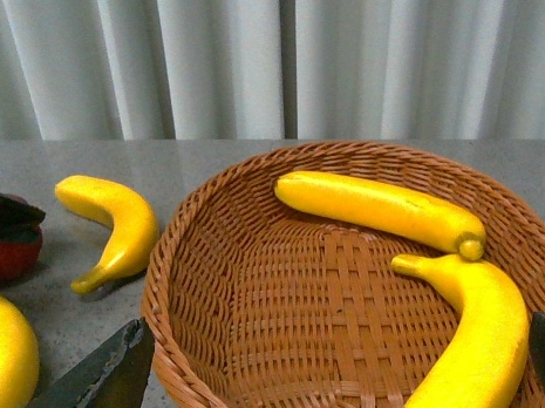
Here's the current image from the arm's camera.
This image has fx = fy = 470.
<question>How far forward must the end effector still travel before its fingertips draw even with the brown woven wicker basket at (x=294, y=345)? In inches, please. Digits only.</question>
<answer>5.6</answer>
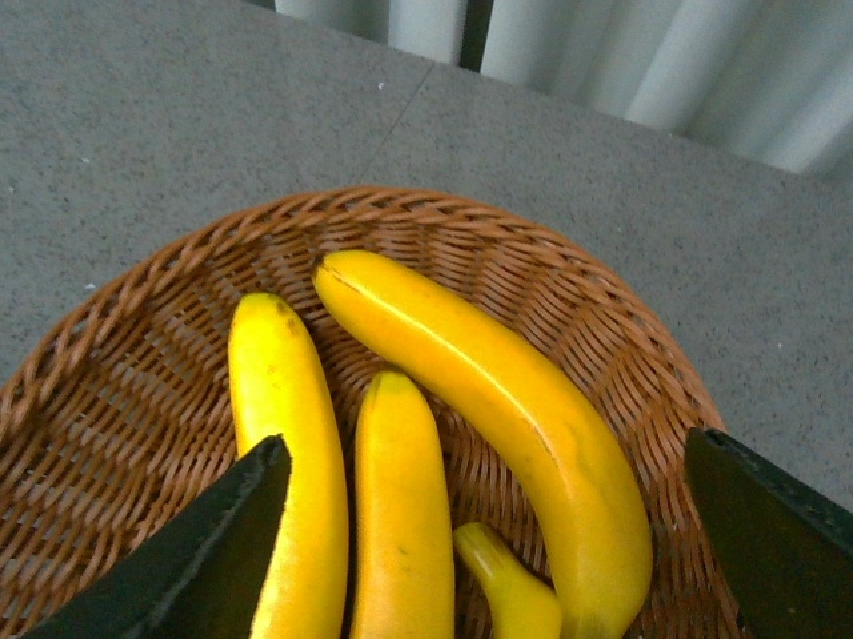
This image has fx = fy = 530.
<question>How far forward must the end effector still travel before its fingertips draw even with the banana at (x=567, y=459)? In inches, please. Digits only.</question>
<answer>2.7</answer>
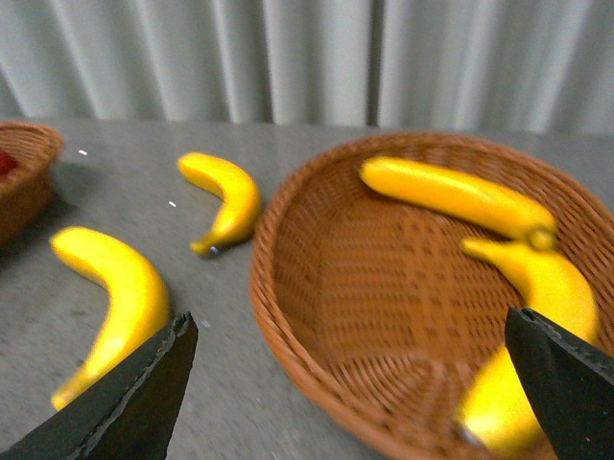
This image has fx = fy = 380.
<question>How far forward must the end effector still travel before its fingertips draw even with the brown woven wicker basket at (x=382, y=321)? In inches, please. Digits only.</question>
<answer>5.2</answer>
